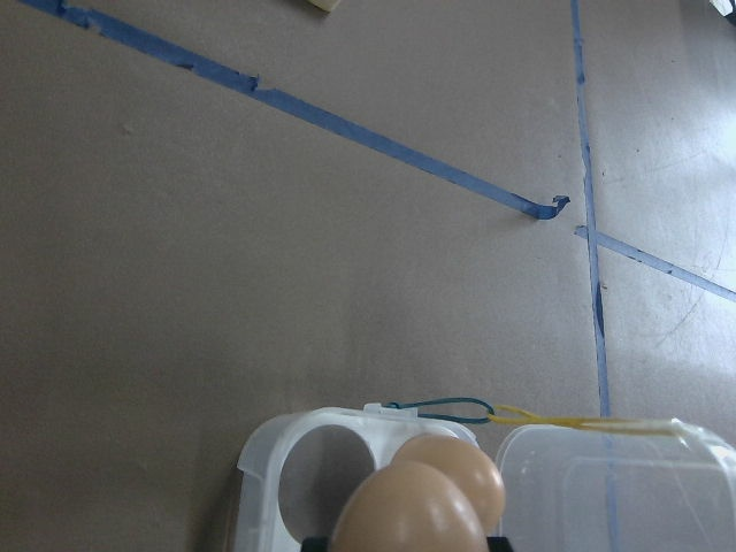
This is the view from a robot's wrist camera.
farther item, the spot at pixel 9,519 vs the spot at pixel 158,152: The spot at pixel 158,152.
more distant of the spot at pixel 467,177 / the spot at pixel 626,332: The spot at pixel 626,332.
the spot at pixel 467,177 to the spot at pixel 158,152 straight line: 7.1 inches.
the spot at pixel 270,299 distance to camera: 9.1 inches.
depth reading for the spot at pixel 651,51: 21.1 inches.
